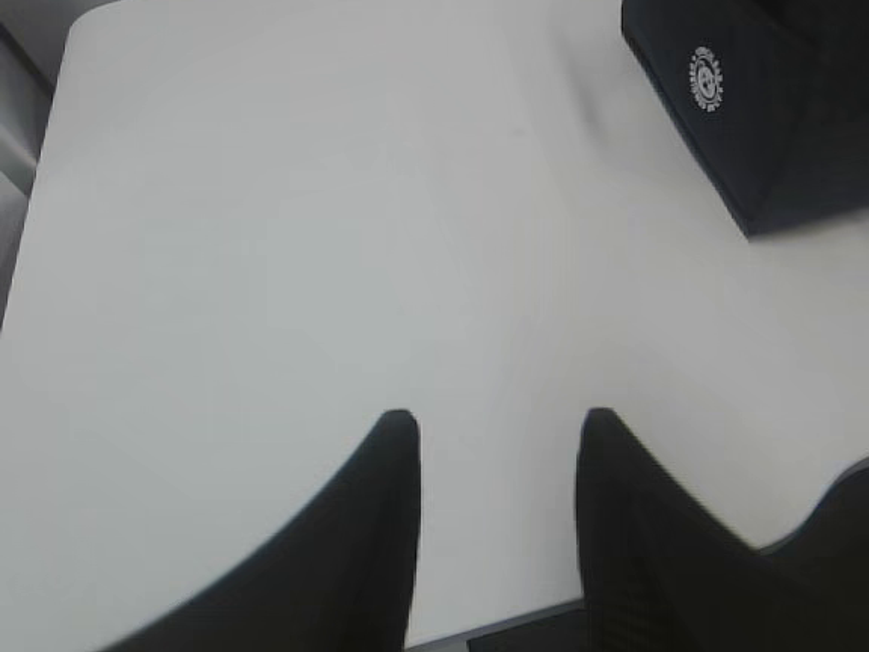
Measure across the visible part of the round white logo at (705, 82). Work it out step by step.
Real size ≈ 3.6 cm
Opposite edges: (703, 47), (707, 111)
Size in pixels = √((707 − 703)² + (111 − 47)²) = 64 px
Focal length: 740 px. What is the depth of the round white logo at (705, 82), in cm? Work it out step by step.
Depth = focal length × real size / size in pixels = 740 × 3.6 / 64 = 41.6 cm
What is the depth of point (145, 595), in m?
0.367
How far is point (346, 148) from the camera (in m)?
0.522
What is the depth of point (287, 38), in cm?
61.0
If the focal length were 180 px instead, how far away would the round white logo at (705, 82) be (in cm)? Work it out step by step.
Depth = focal length × real size / size in pixels = 180 × 3.6 / 64 = 10.1 cm
